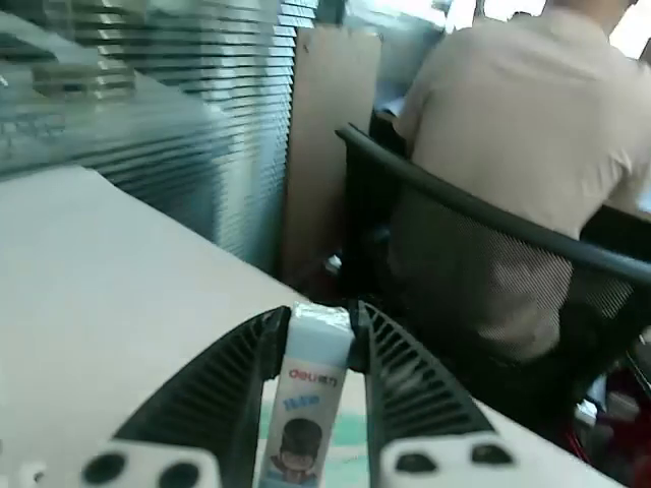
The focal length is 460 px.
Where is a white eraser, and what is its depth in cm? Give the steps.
Pixel: (307, 398)
Opposite edges: (276, 393), (337, 405)
Span in pixels = √((337 - 276)² + (405 - 393)²) = 62 px
Physical span ≈ 1.8 cm
Depth = focal length × physical span / span in pixels = 460 × 1.8 / 62 = 13.4 cm
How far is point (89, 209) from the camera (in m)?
0.682
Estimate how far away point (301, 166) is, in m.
1.293
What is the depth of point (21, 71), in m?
0.699
